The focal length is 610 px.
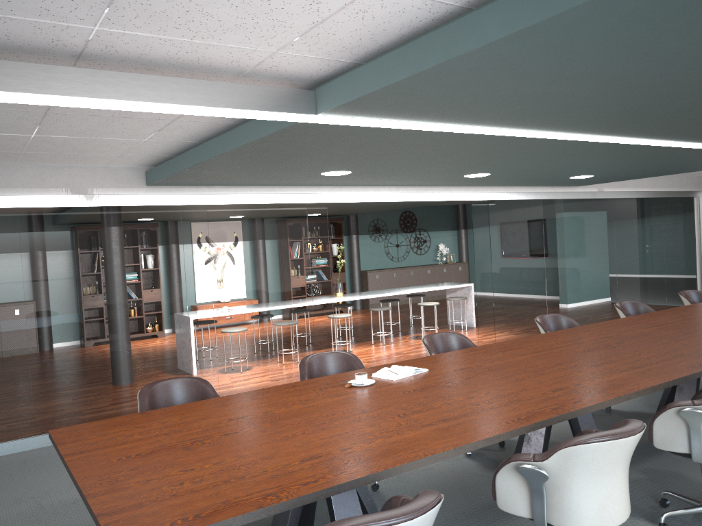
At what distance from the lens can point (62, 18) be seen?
184cm

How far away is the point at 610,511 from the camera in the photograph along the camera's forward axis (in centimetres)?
214

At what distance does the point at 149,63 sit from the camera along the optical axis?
233cm

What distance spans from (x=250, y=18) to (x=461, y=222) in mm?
13250

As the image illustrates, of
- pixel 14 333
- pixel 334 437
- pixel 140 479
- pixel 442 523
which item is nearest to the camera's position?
pixel 140 479

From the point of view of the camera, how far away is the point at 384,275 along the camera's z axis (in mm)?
13320

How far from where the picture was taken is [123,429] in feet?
8.70

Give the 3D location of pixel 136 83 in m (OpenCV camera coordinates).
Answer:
(-0.80, -0.67, 2.26)

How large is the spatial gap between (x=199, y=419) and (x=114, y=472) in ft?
2.04

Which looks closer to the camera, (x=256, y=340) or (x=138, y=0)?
(x=138, y=0)

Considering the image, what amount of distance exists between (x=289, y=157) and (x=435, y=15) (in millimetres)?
2061

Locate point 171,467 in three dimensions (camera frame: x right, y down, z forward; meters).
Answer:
(-0.63, 0.72, 2.14)

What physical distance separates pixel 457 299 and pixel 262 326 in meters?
4.20

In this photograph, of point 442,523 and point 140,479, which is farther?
point 442,523

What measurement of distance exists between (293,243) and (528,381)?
3345 mm

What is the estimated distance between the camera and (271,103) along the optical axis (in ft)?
8.41

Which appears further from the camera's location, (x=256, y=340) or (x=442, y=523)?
(x=256, y=340)

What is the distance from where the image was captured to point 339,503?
8.19 feet

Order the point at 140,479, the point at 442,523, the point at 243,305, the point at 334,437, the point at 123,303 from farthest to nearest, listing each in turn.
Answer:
the point at 243,305
the point at 123,303
the point at 442,523
the point at 334,437
the point at 140,479

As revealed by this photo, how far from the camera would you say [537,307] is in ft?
26.0

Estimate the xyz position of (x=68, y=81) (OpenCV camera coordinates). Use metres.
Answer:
(-0.99, -0.64, 2.14)

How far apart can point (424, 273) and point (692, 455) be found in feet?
36.7

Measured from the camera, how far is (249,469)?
2.08 m
